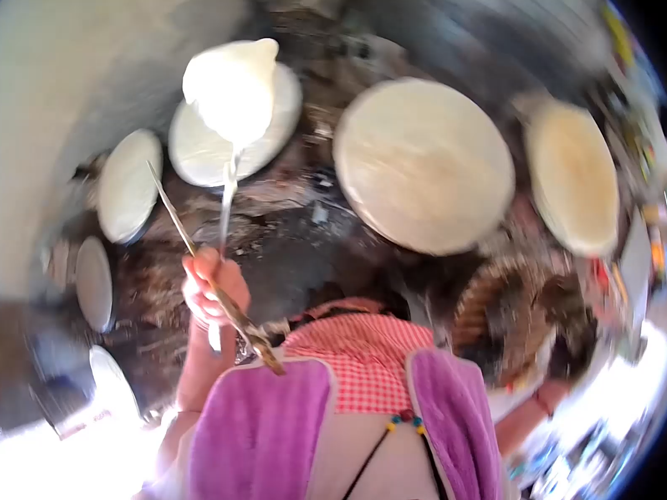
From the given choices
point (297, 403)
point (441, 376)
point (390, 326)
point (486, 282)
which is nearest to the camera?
point (297, 403)

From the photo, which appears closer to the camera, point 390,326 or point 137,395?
point 390,326

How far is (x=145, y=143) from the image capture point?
59.0 cm

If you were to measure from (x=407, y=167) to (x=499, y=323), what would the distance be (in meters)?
0.443

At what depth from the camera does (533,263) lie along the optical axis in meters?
0.531

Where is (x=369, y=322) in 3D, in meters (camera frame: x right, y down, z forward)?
(0.056, 0.111, 0.382)

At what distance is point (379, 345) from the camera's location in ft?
1.085

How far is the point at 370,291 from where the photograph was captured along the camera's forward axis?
49.68 inches

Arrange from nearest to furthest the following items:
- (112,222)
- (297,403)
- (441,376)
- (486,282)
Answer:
(297,403) < (441,376) < (486,282) < (112,222)

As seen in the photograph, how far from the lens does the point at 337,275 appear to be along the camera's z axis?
1323 mm

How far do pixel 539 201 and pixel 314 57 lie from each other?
49.55 inches

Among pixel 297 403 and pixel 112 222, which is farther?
pixel 112 222

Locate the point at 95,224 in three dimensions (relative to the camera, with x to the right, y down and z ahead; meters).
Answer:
(-1.202, -0.132, 0.881)

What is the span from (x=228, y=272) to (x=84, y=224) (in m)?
1.315

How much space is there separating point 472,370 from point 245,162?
57.8cm

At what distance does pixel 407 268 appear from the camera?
1.143 metres

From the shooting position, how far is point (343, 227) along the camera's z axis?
1321 millimetres

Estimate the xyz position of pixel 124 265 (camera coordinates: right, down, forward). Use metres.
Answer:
(-0.791, 0.064, 0.742)

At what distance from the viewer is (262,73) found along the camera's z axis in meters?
0.151

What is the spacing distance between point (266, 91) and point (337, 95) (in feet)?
4.167

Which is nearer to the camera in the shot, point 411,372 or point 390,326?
point 411,372

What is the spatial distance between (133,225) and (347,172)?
67.0cm

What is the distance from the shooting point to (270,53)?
0.489 feet
